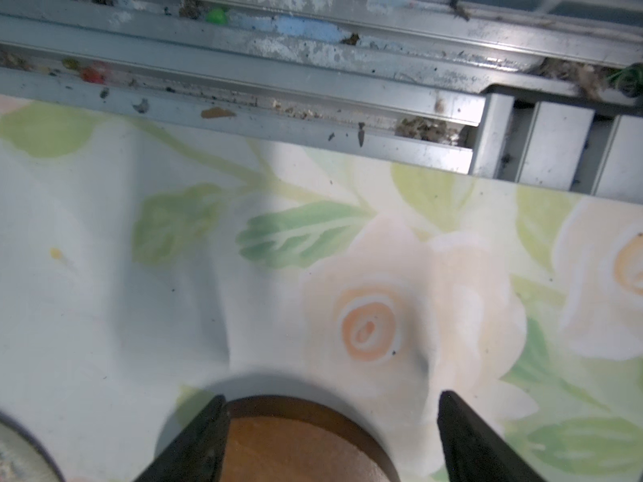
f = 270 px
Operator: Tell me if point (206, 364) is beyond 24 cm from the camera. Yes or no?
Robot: no
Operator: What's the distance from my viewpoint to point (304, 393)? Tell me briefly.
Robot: The camera is 10.9 cm from point (304, 393).
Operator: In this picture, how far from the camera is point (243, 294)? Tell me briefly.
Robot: It's about 10.5 cm away.
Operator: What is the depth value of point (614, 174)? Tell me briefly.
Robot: 10.0 cm, roughly.
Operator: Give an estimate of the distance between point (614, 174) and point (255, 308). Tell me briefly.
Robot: Around 14.4 cm.
